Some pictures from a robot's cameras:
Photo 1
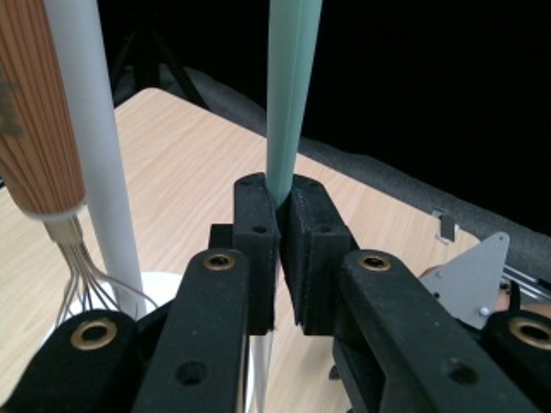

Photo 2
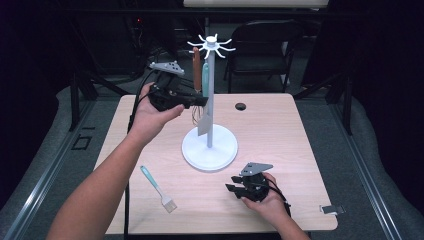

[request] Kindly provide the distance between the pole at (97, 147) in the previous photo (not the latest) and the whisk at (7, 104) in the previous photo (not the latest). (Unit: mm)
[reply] about 57 millimetres
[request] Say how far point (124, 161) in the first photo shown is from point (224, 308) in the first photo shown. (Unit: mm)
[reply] about 518 millimetres
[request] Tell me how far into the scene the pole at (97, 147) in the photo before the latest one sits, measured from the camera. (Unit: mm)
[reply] about 135 millimetres
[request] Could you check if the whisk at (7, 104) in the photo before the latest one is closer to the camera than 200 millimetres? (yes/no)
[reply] yes
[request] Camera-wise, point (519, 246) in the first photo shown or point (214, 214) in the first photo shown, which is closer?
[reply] point (214, 214) in the first photo shown
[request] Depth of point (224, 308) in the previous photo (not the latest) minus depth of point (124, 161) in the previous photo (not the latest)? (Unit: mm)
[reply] about -466 millimetres
